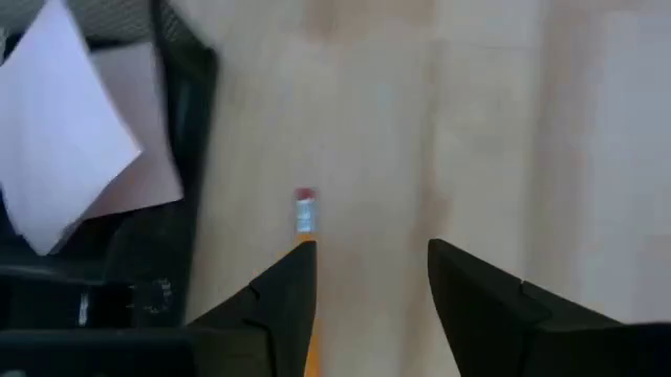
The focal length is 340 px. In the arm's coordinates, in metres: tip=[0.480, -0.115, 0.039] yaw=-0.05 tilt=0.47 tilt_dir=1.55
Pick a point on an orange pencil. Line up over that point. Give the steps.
Orange pencil: at (304, 226)
Going straight down, the gripper lands at: (362, 246)
Offset right in the picture ~ -0.025 m
Offset up in the picture ~ 0.009 m
Picture right, in the arm's axes = (cos(yaw), sin(yaw)) = (cos(-0.05), sin(-0.05)) = (0.999, -0.050)
Picture up, in the arm's axes = (-sin(yaw), cos(yaw)) = (0.050, 0.999)
Move = offset right * picture right + offset up * picture up = -0.025 * (0.999, -0.050) + 0.009 * (0.050, 0.999) = (-0.025, 0.010) m
New position = tip + move = (0.480, -0.115) + (-0.025, 0.010) = (0.455, -0.105) m
Length of the move = sqrt((-0.025)**2 + 0.010**2) = 0.027 m
Lined up before moving (within 0.02 m)? 0.027 >= 0.02, so no
